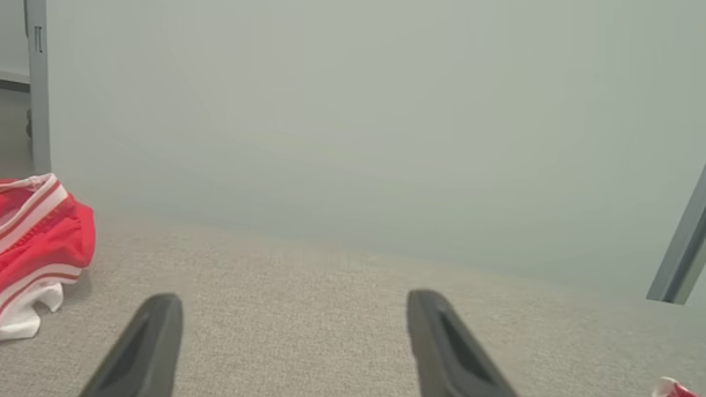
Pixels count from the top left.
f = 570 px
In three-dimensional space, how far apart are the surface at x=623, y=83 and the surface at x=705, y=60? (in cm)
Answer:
10.5 cm
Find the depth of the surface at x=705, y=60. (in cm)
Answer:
79.8 cm
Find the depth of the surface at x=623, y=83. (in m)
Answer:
0.808 m
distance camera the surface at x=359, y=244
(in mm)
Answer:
877 mm
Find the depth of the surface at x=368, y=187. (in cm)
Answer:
85.4 cm
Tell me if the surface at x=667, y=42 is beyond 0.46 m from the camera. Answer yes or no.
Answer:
yes
